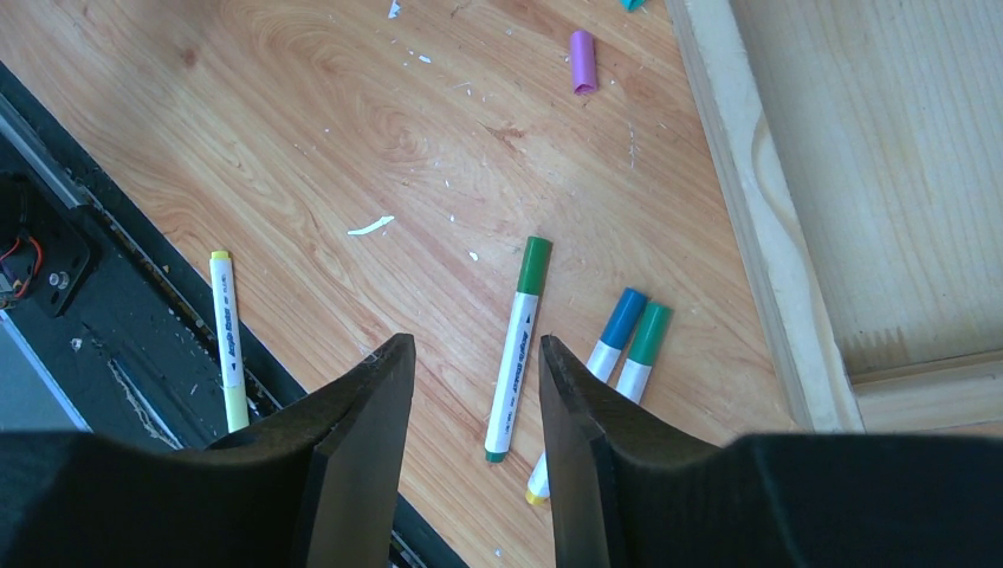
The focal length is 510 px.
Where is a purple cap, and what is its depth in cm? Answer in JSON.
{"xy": [582, 60], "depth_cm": 26.5}
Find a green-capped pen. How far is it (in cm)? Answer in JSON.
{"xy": [517, 343], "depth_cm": 26.9}
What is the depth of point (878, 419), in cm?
17.9
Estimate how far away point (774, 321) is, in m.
0.208
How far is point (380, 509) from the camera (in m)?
0.099
